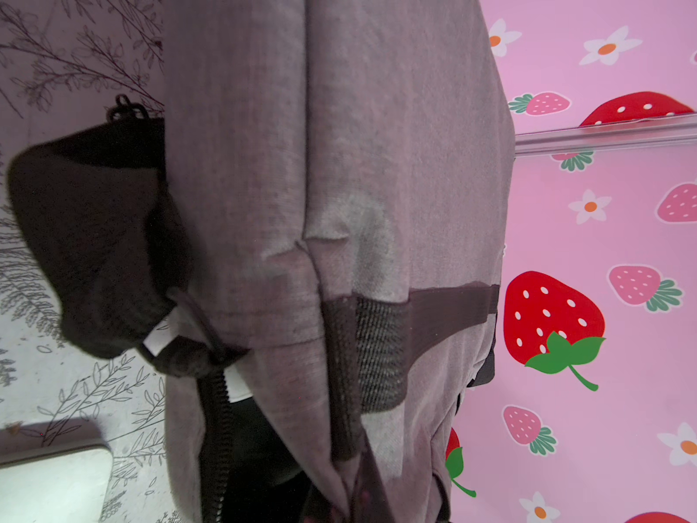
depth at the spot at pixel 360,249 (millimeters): 78
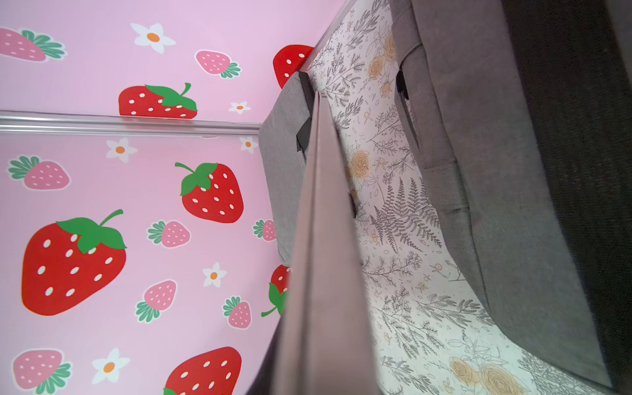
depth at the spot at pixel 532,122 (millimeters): 136
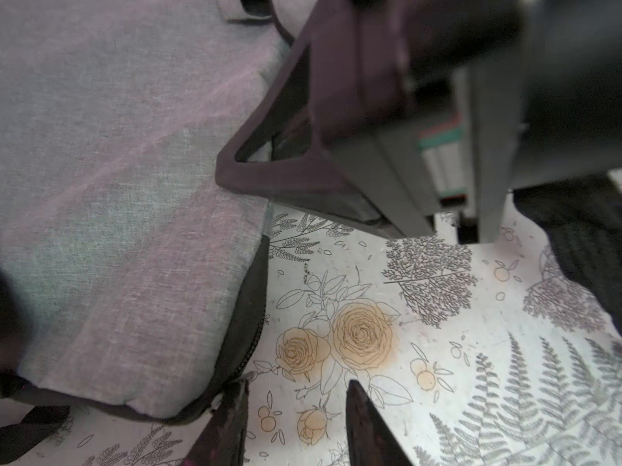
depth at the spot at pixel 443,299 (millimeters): 163
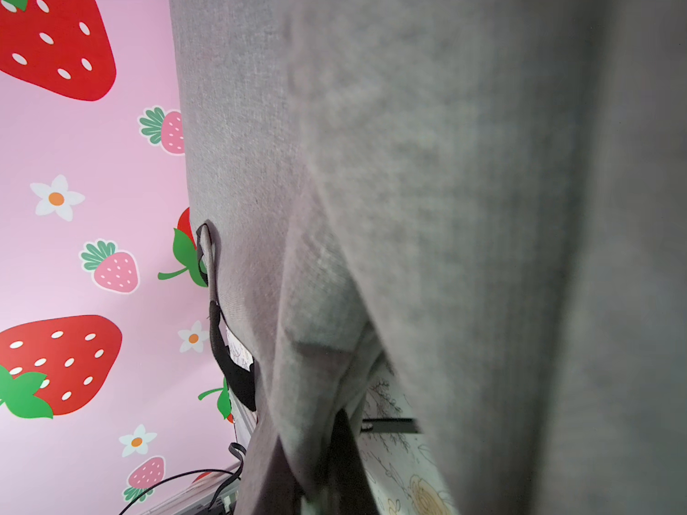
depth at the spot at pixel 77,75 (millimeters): 418
